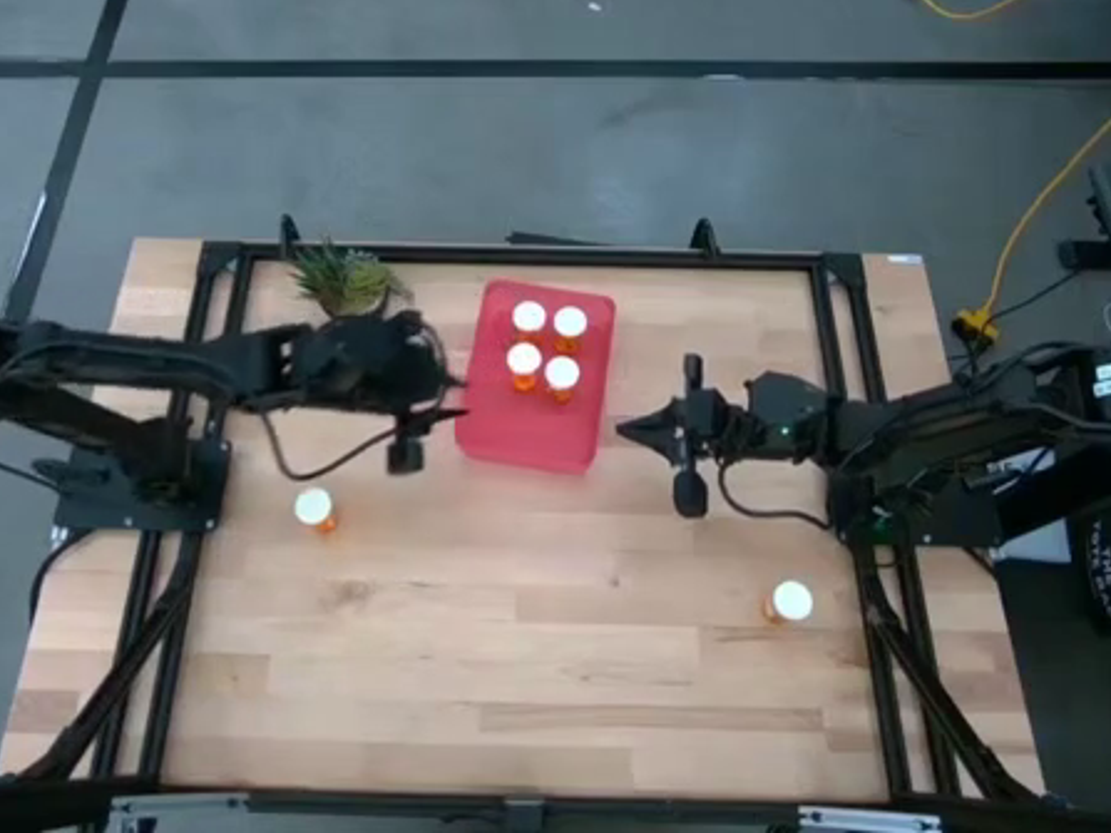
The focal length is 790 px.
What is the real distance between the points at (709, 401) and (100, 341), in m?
0.599
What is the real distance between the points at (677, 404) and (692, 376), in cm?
3.6
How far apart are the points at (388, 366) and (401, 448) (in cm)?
8.9
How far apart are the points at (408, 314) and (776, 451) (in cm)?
43.6
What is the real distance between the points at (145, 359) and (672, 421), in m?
0.565
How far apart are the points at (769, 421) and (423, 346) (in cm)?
36.4
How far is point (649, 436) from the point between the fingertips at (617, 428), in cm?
4.3
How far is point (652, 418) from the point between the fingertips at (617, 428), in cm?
4.4
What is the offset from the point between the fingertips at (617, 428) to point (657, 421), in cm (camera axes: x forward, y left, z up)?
-2.2, -4.4, 1.0
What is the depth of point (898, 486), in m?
0.903
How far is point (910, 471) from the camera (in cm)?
89.2
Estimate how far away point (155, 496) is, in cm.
94.7
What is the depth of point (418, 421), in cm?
86.7
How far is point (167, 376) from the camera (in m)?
0.731
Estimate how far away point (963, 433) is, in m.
0.844
